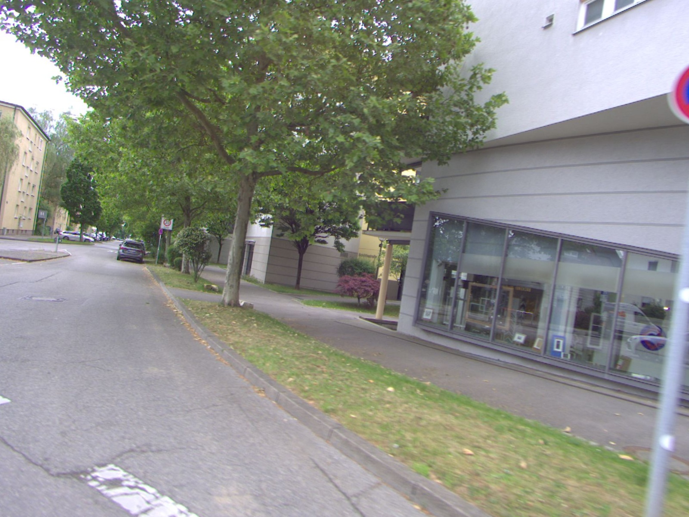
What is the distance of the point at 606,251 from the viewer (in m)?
9.20

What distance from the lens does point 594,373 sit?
8730 millimetres

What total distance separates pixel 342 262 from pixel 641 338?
59.9 feet

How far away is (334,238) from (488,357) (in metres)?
20.3

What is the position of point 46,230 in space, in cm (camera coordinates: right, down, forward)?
(-4662, -424, 6601)

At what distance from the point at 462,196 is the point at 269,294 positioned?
1201cm

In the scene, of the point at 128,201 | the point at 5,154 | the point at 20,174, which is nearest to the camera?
the point at 128,201

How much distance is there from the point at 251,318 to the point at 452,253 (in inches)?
233

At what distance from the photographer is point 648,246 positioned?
8.68m

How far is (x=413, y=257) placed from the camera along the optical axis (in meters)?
13.5

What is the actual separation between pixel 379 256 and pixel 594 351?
41.5 feet

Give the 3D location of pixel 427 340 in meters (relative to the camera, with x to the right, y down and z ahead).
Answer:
(2.45, 2.32, 12.44)

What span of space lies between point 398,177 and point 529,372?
199 inches

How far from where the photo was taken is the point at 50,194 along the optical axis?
66433 mm

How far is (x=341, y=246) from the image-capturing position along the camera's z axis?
2500 cm

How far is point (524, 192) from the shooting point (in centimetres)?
1071

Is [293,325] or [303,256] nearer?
[293,325]

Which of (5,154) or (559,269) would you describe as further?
(5,154)

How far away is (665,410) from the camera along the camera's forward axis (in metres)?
7.41

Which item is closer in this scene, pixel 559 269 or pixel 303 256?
pixel 559 269

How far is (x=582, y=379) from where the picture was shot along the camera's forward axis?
361 inches

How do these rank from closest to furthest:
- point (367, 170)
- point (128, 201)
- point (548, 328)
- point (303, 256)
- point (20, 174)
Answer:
point (367, 170) → point (548, 328) → point (303, 256) → point (128, 201) → point (20, 174)

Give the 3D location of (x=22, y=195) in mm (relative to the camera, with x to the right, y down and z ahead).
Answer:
(-38459, -7203, 50471)
